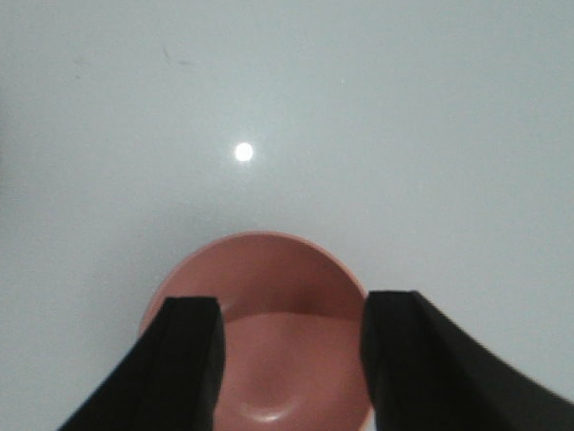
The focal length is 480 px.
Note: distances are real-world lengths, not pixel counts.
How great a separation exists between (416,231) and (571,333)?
4.77 inches

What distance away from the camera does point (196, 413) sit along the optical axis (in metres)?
0.07

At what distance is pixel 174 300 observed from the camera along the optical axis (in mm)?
107

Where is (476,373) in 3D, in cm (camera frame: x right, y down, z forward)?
(2.9, 2.5, 7.7)

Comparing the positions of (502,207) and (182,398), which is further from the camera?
(502,207)

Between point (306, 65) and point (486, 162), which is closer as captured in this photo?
point (486, 162)

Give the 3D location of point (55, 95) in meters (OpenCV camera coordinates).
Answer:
(-0.199, -0.103, 0.408)

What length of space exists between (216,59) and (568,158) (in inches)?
12.04

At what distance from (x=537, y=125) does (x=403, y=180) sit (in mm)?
127

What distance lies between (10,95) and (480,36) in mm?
420

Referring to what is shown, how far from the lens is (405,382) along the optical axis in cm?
8.1

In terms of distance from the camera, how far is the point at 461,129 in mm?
399

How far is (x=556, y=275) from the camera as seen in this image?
35.1cm

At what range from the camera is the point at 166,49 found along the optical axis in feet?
1.41

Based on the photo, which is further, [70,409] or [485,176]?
[485,176]

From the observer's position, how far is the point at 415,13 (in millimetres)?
450

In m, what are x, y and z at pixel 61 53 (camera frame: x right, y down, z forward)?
(-0.202, -0.146, 0.427)

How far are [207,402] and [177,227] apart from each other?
0.28 metres

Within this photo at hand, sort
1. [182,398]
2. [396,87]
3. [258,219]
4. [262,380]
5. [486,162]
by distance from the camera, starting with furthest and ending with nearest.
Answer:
1. [396,87]
2. [486,162]
3. [258,219]
4. [262,380]
5. [182,398]

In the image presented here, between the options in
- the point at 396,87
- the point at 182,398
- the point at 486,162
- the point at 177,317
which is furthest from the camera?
the point at 396,87

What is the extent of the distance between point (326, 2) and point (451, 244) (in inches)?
10.16

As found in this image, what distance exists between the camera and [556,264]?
35.4 cm

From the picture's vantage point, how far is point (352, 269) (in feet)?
1.14
